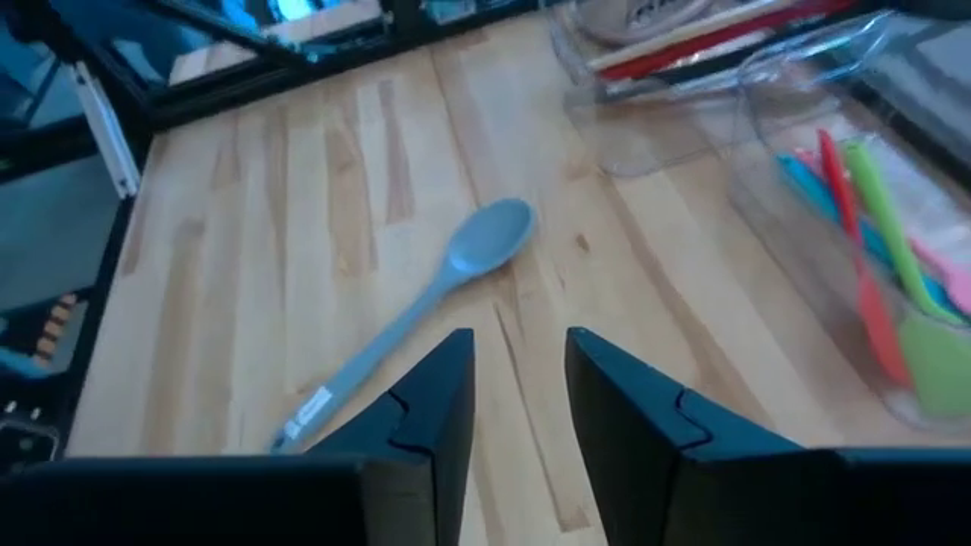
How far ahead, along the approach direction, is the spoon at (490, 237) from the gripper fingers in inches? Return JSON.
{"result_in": 11.7}
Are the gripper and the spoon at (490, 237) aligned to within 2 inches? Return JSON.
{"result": false}
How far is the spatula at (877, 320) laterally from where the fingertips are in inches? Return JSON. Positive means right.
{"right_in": 9.3}
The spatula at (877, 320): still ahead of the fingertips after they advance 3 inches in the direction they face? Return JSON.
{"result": true}
